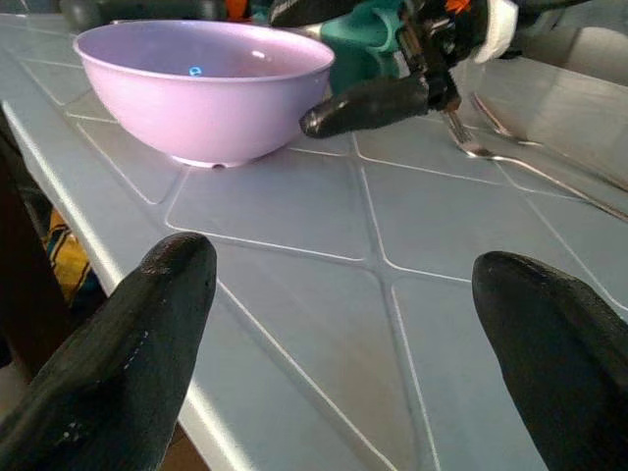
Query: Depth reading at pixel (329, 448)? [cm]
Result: 11.1 cm
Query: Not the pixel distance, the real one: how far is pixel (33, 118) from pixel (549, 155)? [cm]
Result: 37.4 cm
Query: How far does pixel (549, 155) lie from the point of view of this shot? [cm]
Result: 30.4 cm
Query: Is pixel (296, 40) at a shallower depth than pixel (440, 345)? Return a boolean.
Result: False
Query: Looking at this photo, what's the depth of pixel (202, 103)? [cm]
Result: 17.7 cm
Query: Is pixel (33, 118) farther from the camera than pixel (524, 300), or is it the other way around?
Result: Pixel (33, 118)
